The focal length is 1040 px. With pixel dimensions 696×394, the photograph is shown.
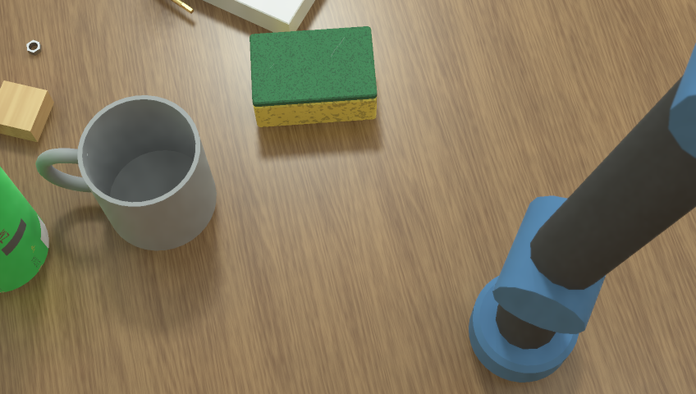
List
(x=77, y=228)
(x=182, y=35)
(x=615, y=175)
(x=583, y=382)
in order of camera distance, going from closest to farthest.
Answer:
(x=615, y=175) → (x=583, y=382) → (x=77, y=228) → (x=182, y=35)

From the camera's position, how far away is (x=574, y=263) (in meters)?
0.50

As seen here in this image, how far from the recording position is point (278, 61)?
738 mm

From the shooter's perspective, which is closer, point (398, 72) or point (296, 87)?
point (296, 87)

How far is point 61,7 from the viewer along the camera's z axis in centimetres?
80.2

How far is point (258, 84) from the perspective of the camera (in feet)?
2.40

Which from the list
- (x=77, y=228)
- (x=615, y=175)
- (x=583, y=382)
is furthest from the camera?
(x=77, y=228)

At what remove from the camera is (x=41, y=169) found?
0.69 m

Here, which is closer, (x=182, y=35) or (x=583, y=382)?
(x=583, y=382)

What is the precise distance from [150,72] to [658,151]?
1.569 feet

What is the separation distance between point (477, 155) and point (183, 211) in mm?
217

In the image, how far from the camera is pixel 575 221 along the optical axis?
1.571 ft

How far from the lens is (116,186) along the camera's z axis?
0.74 m

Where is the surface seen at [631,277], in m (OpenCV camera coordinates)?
(0.195, 0.056, 0.715)

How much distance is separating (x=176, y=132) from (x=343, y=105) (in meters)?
0.12

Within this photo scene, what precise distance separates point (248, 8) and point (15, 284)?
0.26 m

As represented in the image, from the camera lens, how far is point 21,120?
74.4 cm

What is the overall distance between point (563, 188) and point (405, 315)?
0.15 m

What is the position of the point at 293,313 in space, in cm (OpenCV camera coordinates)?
(-3.7, 7.9, 70.7)

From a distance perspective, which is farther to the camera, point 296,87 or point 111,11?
point 111,11

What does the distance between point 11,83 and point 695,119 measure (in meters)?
0.56

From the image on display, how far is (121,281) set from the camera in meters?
0.72

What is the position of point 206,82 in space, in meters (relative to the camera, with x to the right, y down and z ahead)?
(-0.106, -0.086, 0.776)
